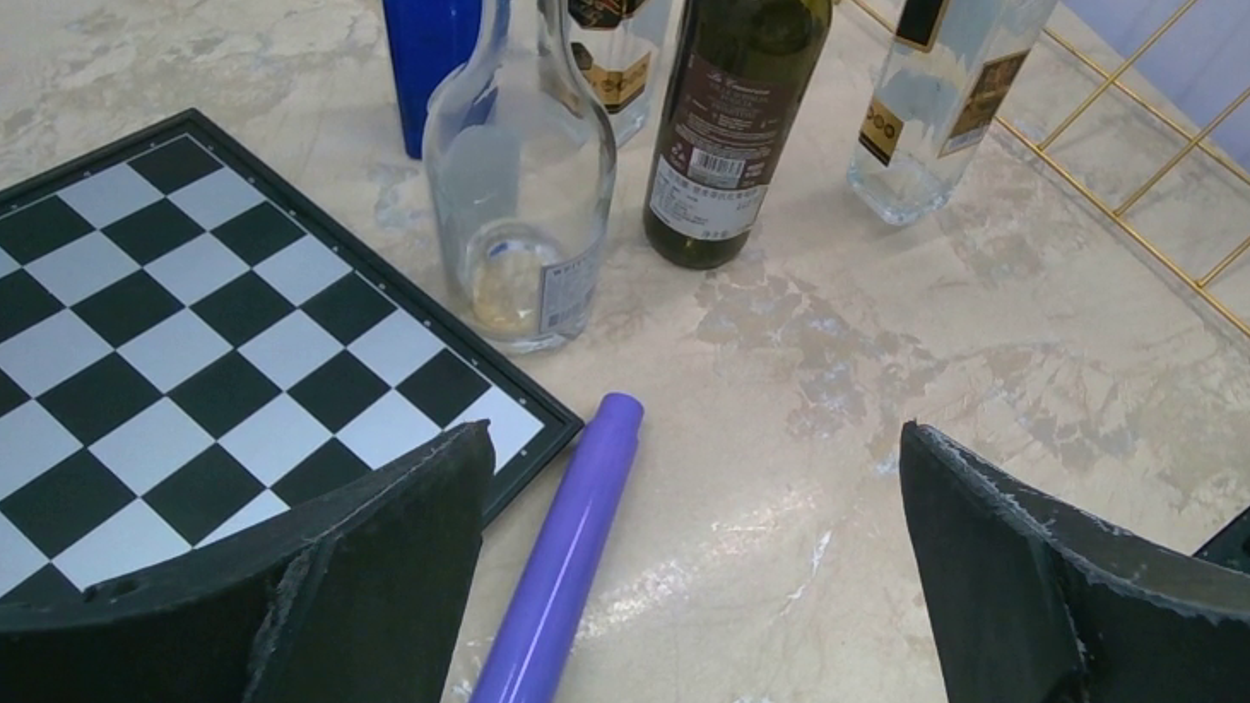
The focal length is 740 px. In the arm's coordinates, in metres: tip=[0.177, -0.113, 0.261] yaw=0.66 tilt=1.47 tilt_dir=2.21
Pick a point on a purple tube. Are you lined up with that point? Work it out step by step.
Purple tube: pixel (518, 679)
Spot straight below the gripper: (593, 666)
Gap right in the picture ≈ -0.033 m
Gap up in the picture ≈ -0.013 m
Picture right, in the arm's axes = (cos(yaw), sin(yaw)) = (cos(0.66), sin(0.66)) = (0.790, 0.613)
Picture up, in the arm's axes = (-sin(yaw), cos(yaw)) = (-0.613, 0.790)
Move = gap right * picture right + gap up * picture up = -0.033 * (0.790, 0.613) + (-0.013) * (-0.613, 0.790) = (-0.018, -0.030) m
New position = tip + move = (0.177, -0.113) + (-0.018, -0.030) = (0.159, -0.143) m
Distance to move = sqrt((-0.018)^2 + (-0.030)^2) = 0.035 m
Lined up (within 0.02 m)? 0.035 >= 0.02, so no
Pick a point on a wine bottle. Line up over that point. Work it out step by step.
Wine bottle: pixel (756, 4)
Spot straight below the gripper: (593, 666)
Gap right in the picture ≈ 0.031 m
Gap up in the picture ≈ 0.249 m
Picture right, in the arm's axes = (cos(yaw), sin(yaw)) = (cos(0.66), sin(0.66)) = (0.790, 0.613)
Picture up, in the arm's axes = (-sin(yaw), cos(yaw)) = (-0.613, 0.790)
Move = gap right * picture right + gap up * picture up = 0.031 * (0.790, 0.613) + 0.249 * (-0.613, 0.790) = (-0.128, 0.216) m
New position = tip + move = (0.177, -0.113) + (-0.128, 0.216) = (0.049, 0.103) m
Distance to move = sqrt((-0.128)^2 + 0.216^2) = 0.251 m
Already lined up (within 0.02 m)? 0.251 >= 0.02, so no
